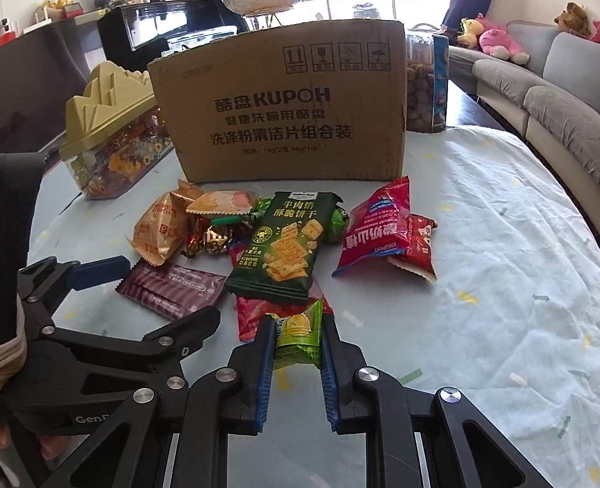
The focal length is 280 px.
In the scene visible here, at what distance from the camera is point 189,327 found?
126 mm

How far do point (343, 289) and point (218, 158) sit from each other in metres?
0.184

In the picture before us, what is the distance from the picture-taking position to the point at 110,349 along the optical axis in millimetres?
89

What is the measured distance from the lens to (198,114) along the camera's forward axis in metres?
0.226

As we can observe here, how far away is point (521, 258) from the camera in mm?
161

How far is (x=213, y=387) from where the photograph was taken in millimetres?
66

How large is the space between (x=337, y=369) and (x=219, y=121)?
0.232 m

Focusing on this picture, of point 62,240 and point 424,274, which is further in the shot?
point 62,240

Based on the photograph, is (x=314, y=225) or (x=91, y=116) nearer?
(x=314, y=225)

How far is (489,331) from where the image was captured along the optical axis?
0.130 metres

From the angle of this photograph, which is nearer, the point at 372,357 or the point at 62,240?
the point at 372,357

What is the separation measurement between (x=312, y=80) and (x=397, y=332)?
0.189m

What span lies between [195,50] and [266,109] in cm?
8.5

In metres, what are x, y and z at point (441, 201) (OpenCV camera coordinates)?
(0.126, -0.038, 0.219)

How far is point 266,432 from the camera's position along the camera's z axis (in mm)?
112

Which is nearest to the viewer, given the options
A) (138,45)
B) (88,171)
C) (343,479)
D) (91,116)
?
(343,479)

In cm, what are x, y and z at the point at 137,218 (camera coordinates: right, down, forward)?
(-18.0, -2.9, 26.6)

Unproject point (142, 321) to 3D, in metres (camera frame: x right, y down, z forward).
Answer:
(-0.113, 0.055, 0.169)

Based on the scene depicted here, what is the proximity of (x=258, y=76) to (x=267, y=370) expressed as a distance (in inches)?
8.28

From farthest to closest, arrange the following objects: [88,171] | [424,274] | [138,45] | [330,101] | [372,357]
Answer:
1. [138,45]
2. [88,171]
3. [330,101]
4. [424,274]
5. [372,357]

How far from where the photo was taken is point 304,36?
162 millimetres

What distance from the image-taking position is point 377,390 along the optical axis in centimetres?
6.6

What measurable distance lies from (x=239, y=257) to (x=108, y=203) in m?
0.266
